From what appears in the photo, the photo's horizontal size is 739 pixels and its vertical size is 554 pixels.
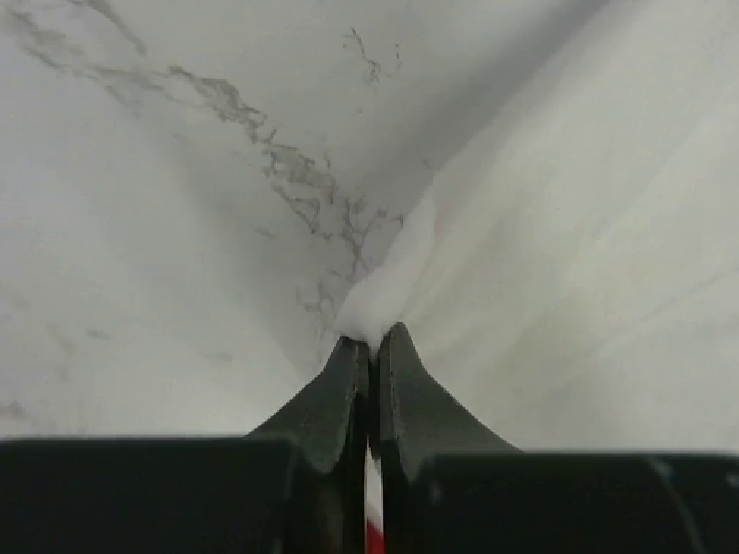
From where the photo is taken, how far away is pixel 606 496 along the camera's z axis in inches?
1.26

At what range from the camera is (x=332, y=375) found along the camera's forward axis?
108 millimetres

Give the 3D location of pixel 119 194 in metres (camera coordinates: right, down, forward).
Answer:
(-0.086, -0.029, 0.199)

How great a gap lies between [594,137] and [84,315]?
192mm

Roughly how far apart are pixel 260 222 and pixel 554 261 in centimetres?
10.7

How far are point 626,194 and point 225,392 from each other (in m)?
0.17

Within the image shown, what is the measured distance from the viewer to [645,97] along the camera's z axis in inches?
7.55

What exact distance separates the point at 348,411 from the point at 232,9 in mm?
148

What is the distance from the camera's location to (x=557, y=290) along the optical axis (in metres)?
0.21

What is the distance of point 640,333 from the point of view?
0.22 meters

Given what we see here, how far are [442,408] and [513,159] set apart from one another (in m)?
0.13

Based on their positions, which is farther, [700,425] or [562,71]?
[700,425]

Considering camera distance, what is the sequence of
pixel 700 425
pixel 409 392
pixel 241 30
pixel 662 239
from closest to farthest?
1. pixel 409 392
2. pixel 241 30
3. pixel 662 239
4. pixel 700 425

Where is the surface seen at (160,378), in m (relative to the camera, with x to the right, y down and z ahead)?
(-0.078, 0.038, 0.218)

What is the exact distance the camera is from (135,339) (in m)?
0.21

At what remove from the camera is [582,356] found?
21.8 cm

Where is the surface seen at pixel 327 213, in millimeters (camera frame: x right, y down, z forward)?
(-15, -23, 203)

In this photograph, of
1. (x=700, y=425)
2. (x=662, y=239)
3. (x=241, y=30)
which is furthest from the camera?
(x=700, y=425)

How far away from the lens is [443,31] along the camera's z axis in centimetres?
18.8

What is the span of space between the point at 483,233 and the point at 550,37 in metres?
0.07

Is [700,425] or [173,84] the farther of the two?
[700,425]

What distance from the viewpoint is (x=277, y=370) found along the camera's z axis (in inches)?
8.60

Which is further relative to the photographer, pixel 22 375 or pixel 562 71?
pixel 22 375
